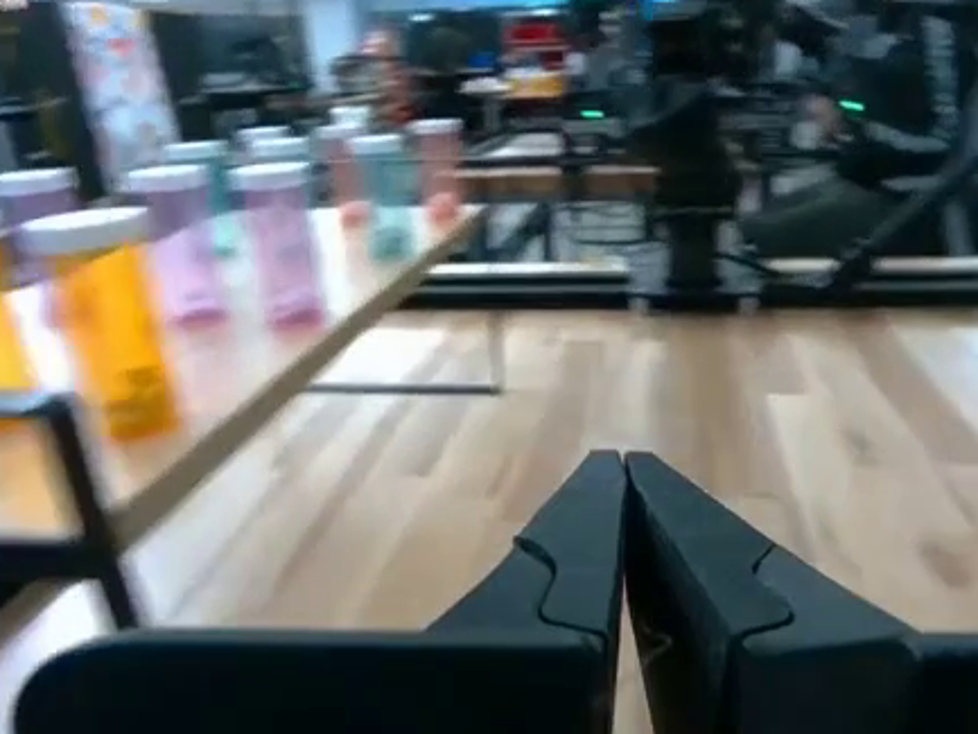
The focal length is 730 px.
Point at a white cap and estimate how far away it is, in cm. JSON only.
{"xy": [98, 229], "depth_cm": 20.2}
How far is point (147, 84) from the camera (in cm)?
401.7
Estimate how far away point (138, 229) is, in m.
0.210
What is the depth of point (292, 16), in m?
4.278
